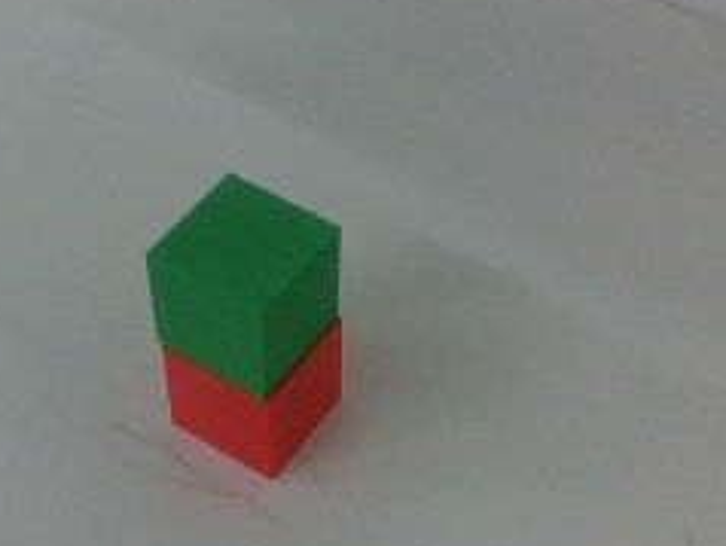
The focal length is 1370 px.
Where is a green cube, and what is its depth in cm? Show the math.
Location: (248, 257)
Edge pixels: (200, 361), (288, 201)
Apparent size = √((288 − 200)² + (361 − 201)²) = 183 px
Real size ≈ 6.8 cm
Distance from the camera = focal length × real size ÷ apparent size = 1370 × 6.8 ÷ 183 = 50.9 cm
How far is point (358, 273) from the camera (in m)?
0.617
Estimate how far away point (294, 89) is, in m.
0.699
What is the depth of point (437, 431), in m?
0.560
